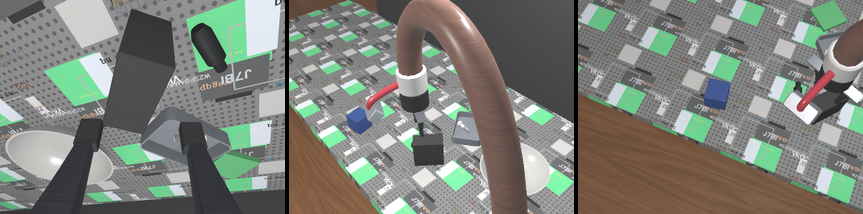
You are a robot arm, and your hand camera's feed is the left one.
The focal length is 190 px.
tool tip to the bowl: 28 cm
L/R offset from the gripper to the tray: 3 cm right
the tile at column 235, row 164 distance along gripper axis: 9 cm
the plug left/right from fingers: 5 cm right
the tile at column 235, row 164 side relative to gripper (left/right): Right
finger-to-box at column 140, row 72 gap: 3 cm
